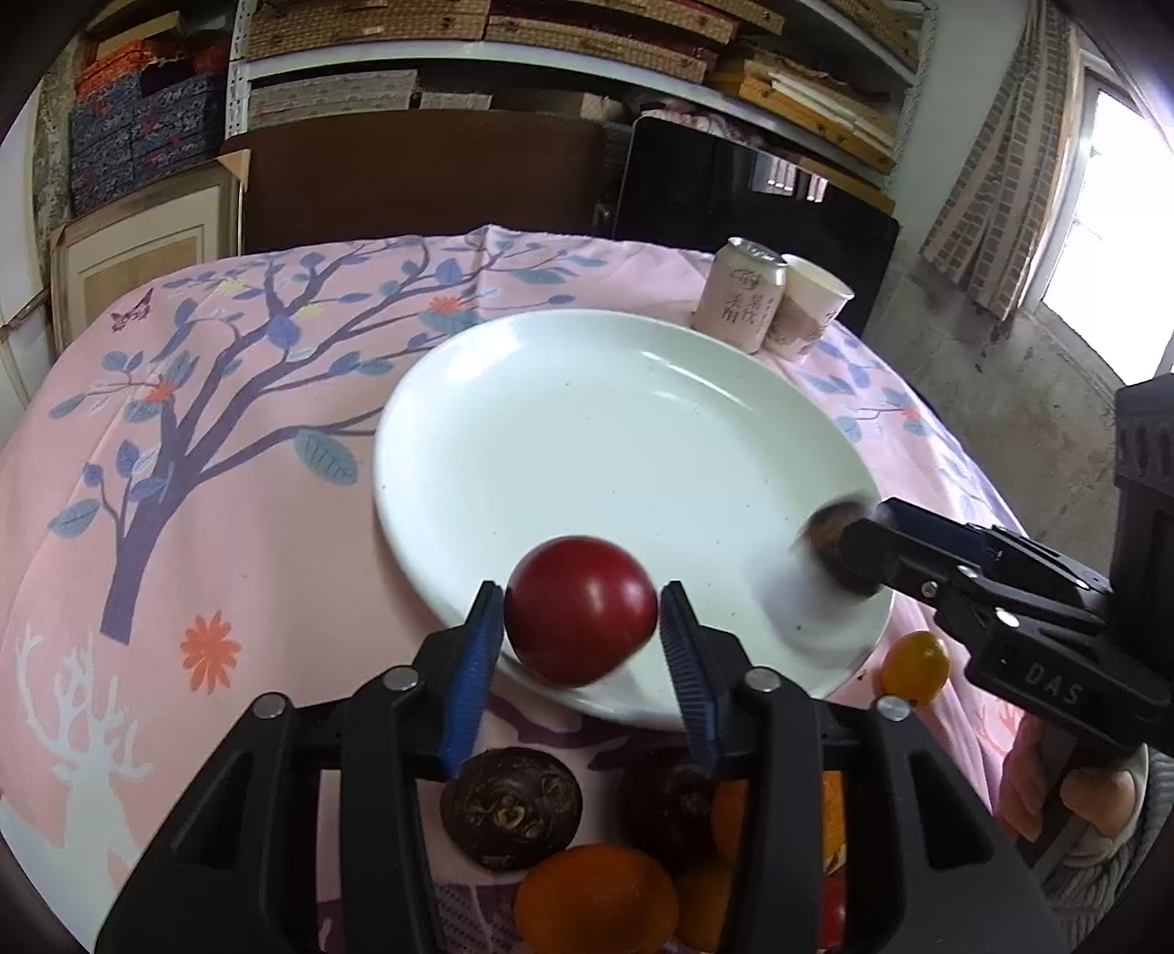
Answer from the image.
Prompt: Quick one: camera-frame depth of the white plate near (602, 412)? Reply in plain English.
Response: Roughly 0.254 metres from the viewpoint.

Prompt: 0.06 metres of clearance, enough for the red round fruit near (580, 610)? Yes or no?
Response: Yes

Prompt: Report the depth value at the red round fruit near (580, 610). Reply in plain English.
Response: Its depth is about 0.100 metres.

